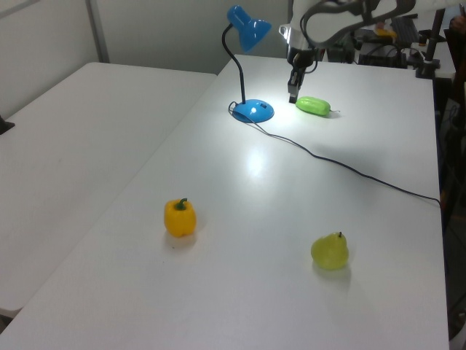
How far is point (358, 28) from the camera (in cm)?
100.7
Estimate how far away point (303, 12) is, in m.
1.134
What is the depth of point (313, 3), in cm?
111.4
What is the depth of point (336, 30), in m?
1.026
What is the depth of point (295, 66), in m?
1.238
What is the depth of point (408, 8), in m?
0.947
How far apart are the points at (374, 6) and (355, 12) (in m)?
0.042
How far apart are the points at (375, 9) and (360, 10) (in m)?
0.033
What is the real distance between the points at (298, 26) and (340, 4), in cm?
13.0
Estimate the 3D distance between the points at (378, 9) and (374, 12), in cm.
0.9
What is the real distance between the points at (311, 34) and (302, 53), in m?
0.156
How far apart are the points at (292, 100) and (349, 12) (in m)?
0.374
